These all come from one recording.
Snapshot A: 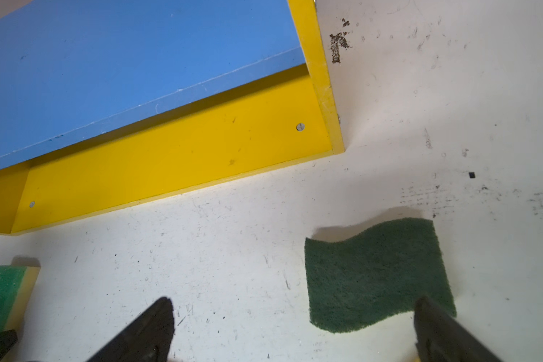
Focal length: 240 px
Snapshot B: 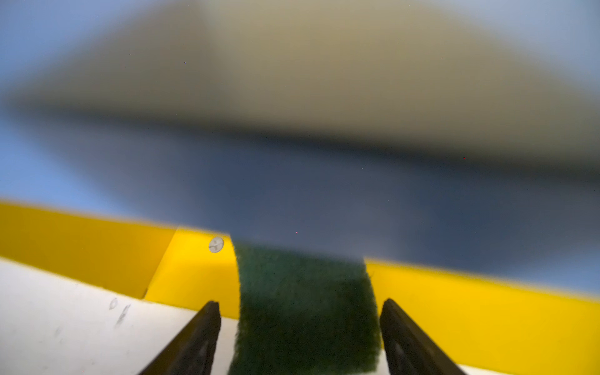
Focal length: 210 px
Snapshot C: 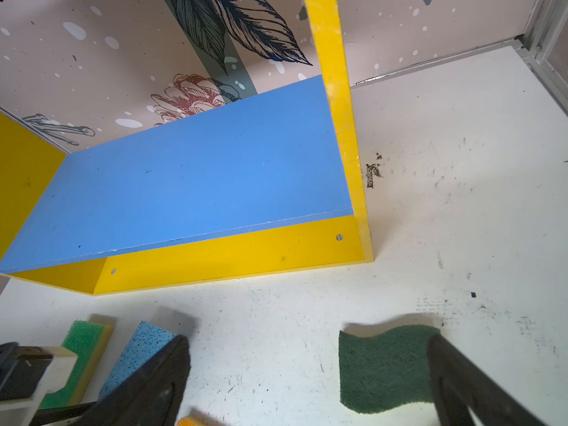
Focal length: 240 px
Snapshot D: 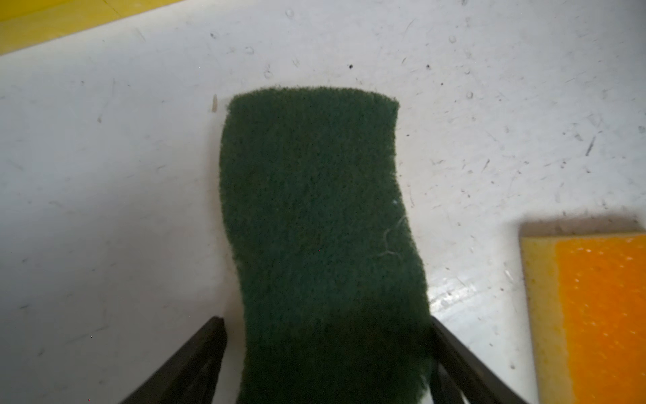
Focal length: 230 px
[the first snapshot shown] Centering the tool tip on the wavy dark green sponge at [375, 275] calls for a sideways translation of 6.8 cm right.
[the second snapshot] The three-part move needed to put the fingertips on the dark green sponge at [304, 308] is 0.4 cm right, 0.6 cm down and 0.3 cm forward.
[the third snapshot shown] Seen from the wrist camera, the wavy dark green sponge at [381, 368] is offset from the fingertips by 7.9 cm right.
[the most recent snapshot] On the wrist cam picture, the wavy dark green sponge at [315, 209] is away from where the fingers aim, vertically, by 4.7 cm up.
